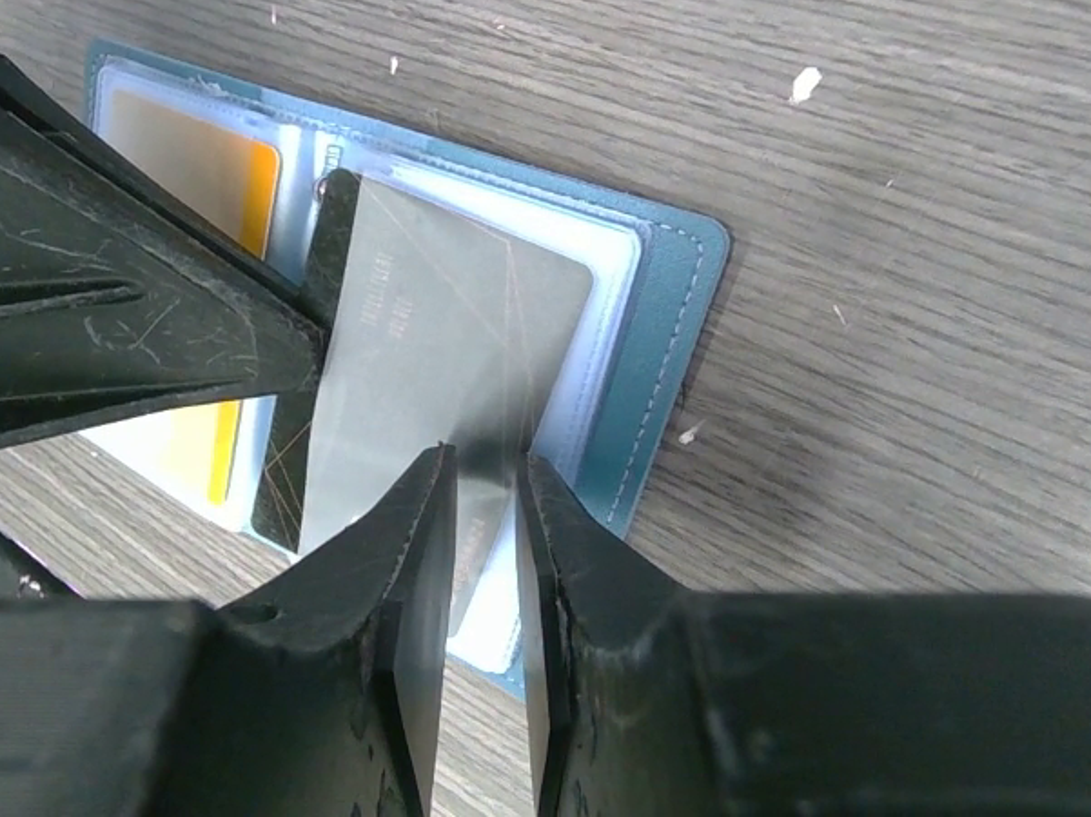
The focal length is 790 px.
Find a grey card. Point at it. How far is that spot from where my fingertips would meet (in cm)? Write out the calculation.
Where the fingertips would meet: at (478, 473), depth ≈ 14.9 cm
Grey card: at (460, 298), depth ≈ 15.0 cm
Ahead = object depth − fingertip depth = 15.0 − 14.9 = 0.1 cm
Right of the fingertips ≈ -0.3 cm
Down from the fingertips ≈ -3.3 cm
Total distance = √(ahead² + right² + down²) = √(0.1² + (-0.3)² + (-3.3)²) = 3.3 cm
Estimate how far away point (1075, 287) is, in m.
0.114
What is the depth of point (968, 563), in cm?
12.5
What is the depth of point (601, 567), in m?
0.090
